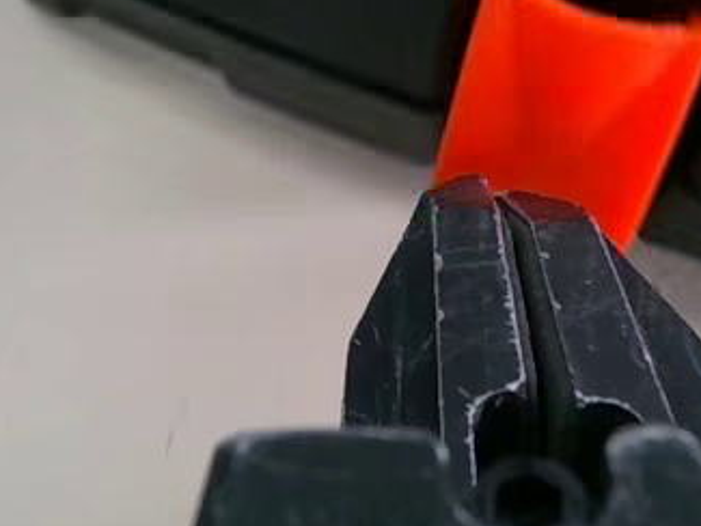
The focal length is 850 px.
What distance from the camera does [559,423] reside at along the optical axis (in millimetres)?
63

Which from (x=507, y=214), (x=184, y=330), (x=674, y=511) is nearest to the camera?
(x=674, y=511)

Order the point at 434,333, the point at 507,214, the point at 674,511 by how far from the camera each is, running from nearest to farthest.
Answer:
the point at 674,511 → the point at 434,333 → the point at 507,214

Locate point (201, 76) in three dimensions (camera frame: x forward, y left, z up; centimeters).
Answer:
(15.5, 2.7, 3.4)

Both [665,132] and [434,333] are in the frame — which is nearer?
[434,333]

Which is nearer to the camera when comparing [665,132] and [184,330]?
[665,132]

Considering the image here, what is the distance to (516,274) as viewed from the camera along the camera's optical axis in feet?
0.25

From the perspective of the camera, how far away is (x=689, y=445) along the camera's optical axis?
0.170 ft

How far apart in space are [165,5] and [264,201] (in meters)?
0.04

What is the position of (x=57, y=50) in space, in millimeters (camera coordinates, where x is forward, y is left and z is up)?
(158, 54, 39)

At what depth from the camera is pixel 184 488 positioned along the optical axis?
0.13 m

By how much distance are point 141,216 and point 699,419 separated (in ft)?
0.35

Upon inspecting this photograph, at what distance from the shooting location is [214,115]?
0.15m

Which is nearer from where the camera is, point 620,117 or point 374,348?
point 374,348

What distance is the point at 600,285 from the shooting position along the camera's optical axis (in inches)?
2.85

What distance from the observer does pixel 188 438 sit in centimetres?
13.3

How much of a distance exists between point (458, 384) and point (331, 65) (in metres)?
0.07

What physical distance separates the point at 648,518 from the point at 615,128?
56 mm

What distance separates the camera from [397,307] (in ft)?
0.24

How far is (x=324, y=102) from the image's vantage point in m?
0.13

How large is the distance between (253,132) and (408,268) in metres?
0.08

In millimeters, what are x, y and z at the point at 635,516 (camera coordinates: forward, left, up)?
(47, -16, -14)

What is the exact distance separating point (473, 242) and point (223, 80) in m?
0.09
